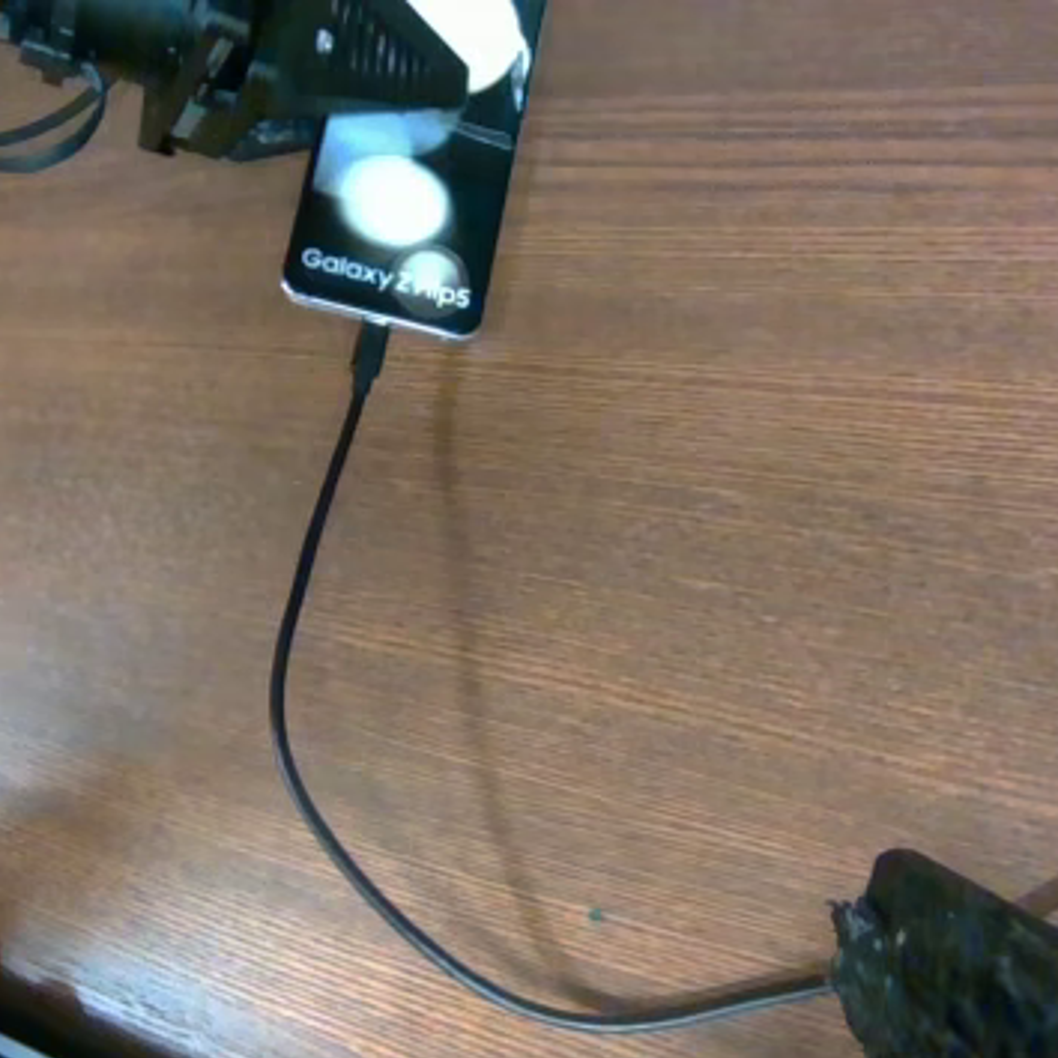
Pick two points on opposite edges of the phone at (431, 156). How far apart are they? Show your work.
Real size ≈ 7.1 cm
Edges: (321, 134), (511, 173)
Apparent size = sqrt((511 - 321)^2 + (173 - 134)^2) = 194 px
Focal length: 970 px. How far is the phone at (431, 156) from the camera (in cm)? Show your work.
Distance from the camera = focal length * real size / apparent size = 970 * 7.1 / 194 = 35.5 cm
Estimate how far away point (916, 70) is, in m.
0.31
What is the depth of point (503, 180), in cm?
35.2
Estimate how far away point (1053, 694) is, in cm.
24.8
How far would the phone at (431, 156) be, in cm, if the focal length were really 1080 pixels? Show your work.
Distance from the camera = focal length * real size / apparent size = 1080 * 7.1 / 194 = 39.5 cm
